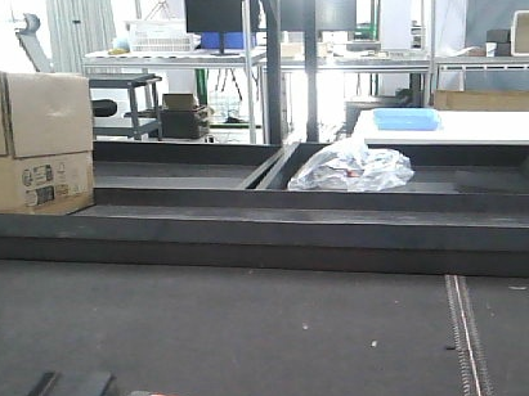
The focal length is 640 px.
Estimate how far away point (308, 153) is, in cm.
193.3
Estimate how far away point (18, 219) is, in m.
0.993
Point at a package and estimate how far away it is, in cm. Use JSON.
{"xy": [350, 166], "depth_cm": 165.6}
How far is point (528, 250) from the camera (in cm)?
91.9
